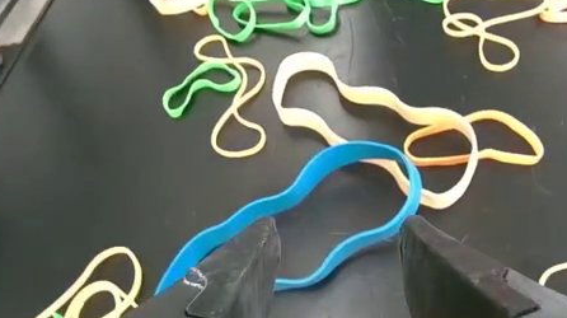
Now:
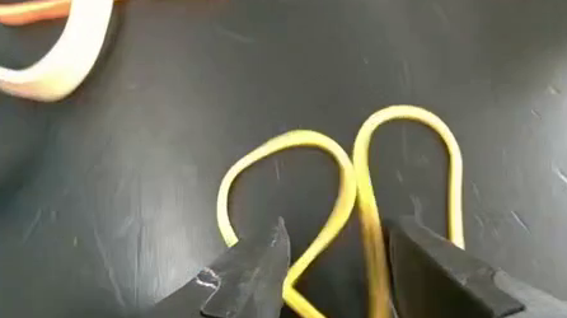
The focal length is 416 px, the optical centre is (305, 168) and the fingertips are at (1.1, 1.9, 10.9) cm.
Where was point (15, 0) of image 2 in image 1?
[423, 155]
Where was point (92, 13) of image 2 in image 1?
[471, 167]
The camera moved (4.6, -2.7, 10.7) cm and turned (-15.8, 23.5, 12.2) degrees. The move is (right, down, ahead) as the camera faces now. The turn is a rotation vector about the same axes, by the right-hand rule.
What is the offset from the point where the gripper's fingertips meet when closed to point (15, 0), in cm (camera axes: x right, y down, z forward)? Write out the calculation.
Same point in image 1: (423, 155)
Lens distortion: small
Corrected for the turn = (423, 155) rotated by (15.8, -23.5, -12.2) degrees = (232, 30)
Shift in x = 232 - 15 = 217 px
Pixels from centre = 232 - 305 = -73 px
Depth = (focal length * move right - pixels from centre * move ahead) / shift = (416 * 4.6 - (-73) * 10.7) / 217 = (1913.6 - (-781.1)) / 217 = 2694.7 / 217 = 12.4 cm
Right of the camera: about -8.8 cm
Down from the camera: about -5.1 cm
Offset = (right, down, depth) - fingertips = (-8.8, -5.1, 12.4) - (1.1, 1.9, 10.9) = (-9.9, -7.0, 1.5) cm
Between the fingers? no
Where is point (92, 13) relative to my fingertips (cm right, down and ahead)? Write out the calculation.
Same point in image 1: (471, 167)
Lens distortion: small
Corrected for the turn = (471, 167) rotated by (15.8, -23.5, -12.2) degrees = (280, 36)
Shift in x = 280 - 92 = 188 px
Pixels from centre = 280 - 305 = -25 px
Depth = (focal length * move right - pixels from centre * move ahead) / shift = (416 * 4.6 - (-25) * 10.7) / 188 = (1913.6 - (-267.5)) / 188 = 2181.1 / 188 = 11.6 cm
Right of the camera = (x - centre x) * depth / focal length = (92 - 305) * 11.6 / 416 = -5.9 cm
Down from the camera = (y - centre y) * depth / focal length = (13 - 168) * 11.6 / 416 = -4.3 cm
Offset = (right, down, depth) - fingertips = (-5.9, -4.3, 11.6) - (1.1, 1.9, 10.9) = (-7.0, -6.2, 0.7) cm
Between the fingers? no
